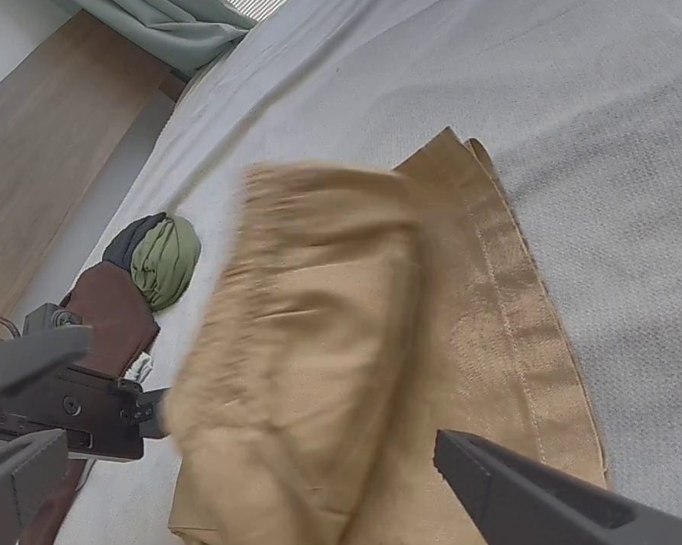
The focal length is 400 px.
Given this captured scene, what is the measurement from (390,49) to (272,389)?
0.389 meters

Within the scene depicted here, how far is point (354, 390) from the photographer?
17.8cm

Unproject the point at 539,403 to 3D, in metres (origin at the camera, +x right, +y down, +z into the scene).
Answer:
(0.086, 0.056, 0.164)

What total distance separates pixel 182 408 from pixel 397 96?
31.6 cm

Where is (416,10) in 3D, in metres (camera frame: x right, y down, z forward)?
(0.101, -0.303, 0.418)

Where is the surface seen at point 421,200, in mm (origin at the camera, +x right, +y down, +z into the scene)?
(47, -41, 231)

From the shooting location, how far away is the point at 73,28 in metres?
0.946

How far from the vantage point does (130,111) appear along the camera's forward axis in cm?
106.7

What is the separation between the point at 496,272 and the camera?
0.678 feet

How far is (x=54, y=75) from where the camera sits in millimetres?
883

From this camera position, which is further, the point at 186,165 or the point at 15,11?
the point at 15,11

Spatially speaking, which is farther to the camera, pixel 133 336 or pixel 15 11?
pixel 15 11

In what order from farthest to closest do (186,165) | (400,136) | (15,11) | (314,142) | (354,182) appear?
(15,11) → (186,165) → (314,142) → (400,136) → (354,182)

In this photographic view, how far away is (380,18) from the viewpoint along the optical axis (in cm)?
46.7

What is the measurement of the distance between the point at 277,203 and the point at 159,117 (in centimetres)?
122.2

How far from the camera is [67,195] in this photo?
0.870 meters

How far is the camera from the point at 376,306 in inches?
7.58

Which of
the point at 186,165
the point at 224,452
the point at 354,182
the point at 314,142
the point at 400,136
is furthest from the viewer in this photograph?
the point at 186,165

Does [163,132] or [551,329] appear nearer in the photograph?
[551,329]

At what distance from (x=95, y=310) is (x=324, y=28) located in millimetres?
579

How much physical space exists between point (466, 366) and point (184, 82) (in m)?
1.437

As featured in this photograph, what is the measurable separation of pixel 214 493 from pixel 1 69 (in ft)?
4.250

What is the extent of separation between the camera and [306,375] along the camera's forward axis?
178 millimetres
